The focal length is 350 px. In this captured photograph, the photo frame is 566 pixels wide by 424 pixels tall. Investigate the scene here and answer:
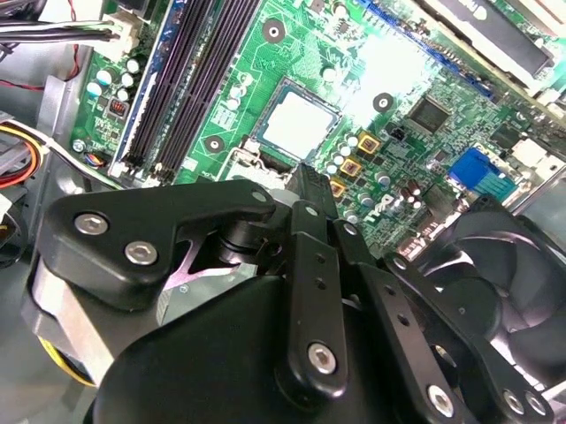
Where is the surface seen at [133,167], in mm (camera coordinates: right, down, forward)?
(-90, -26, 212)

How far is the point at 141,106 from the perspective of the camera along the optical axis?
185mm

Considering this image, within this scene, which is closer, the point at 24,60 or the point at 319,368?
the point at 319,368

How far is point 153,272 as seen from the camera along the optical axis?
0.225ft

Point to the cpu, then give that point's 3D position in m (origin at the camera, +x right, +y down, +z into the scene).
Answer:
(296, 123), at (0.009, -0.052, 0.209)

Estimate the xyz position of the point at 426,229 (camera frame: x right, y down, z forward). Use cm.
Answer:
(10.6, 1.4, 25.5)

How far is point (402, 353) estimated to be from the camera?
73mm

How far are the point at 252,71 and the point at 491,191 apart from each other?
159 millimetres

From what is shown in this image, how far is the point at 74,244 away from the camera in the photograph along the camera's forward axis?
66 mm

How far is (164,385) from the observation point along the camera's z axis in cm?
5.4

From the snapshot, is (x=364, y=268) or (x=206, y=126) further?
(x=206, y=126)

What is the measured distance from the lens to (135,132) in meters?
0.209

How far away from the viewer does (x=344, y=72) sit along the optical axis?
0.652 feet

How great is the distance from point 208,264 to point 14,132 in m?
0.163

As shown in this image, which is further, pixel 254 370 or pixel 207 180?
pixel 207 180

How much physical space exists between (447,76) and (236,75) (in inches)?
4.79

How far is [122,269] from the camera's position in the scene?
0.216 feet

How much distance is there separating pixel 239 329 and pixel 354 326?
31mm
